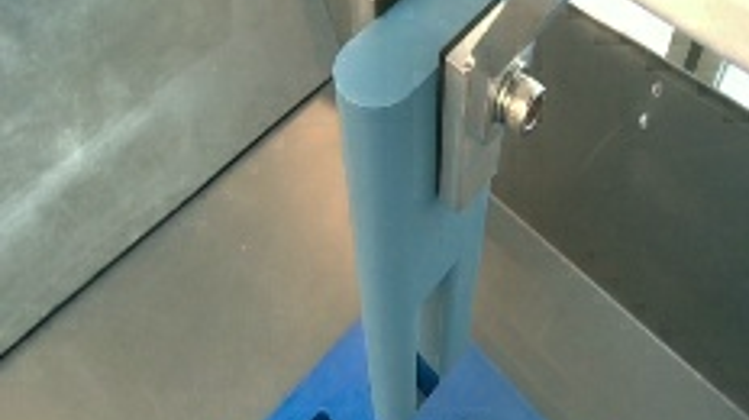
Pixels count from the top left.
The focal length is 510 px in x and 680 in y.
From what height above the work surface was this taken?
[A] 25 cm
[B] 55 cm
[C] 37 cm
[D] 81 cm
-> [C]
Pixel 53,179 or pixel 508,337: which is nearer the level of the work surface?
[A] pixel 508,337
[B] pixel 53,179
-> [A]
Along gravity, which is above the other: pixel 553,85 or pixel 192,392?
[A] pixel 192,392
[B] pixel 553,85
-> [B]
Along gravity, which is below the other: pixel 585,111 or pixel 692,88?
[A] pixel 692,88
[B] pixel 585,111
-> [B]
